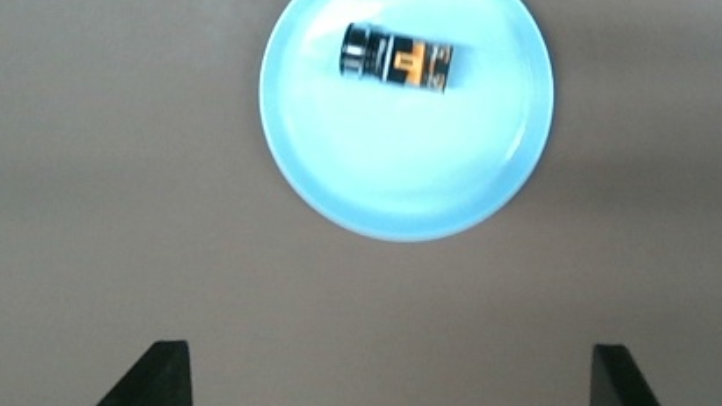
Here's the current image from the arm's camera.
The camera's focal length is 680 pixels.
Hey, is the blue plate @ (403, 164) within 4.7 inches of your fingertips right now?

No

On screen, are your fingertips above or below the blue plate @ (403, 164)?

Below

